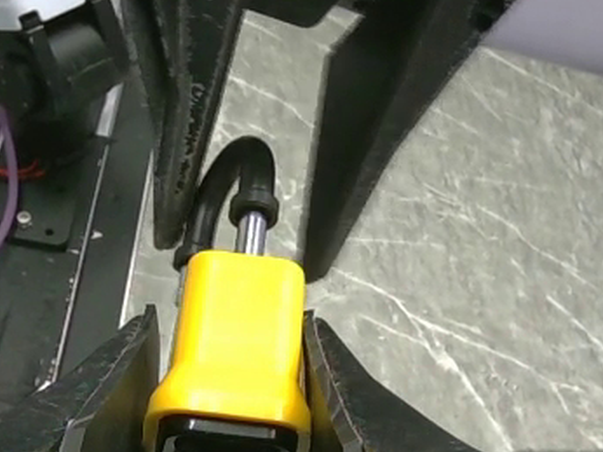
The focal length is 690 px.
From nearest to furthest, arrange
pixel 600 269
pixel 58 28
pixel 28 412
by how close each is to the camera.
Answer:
pixel 28 412, pixel 58 28, pixel 600 269

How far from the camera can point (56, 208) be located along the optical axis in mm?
523

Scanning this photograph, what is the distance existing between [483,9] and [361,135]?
41 mm

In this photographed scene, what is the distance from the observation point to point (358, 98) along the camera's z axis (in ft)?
0.612

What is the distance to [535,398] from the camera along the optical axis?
570 millimetres

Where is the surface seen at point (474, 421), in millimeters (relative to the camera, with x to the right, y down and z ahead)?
(135, 153, 542)

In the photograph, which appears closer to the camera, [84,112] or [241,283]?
[241,283]

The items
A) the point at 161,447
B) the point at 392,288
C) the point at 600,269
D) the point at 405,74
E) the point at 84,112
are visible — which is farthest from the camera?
the point at 600,269

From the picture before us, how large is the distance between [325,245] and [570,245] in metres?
0.547

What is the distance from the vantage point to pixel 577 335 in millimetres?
616

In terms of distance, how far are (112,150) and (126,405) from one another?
50.0 cm

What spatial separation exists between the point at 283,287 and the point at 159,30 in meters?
0.084

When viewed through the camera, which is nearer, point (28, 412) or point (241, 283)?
point (28, 412)

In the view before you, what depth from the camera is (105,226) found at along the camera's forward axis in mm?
541

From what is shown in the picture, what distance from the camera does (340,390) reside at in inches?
3.97

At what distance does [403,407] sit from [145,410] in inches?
2.01

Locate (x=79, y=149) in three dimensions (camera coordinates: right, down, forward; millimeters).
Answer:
(-181, -62, 548)

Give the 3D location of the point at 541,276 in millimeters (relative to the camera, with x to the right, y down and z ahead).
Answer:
(218, 47, 640)

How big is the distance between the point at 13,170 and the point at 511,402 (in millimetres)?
437

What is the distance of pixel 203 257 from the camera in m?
0.129

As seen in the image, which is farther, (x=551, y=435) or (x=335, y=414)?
(x=551, y=435)

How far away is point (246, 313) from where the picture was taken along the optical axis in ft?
0.401

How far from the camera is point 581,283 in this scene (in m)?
0.650
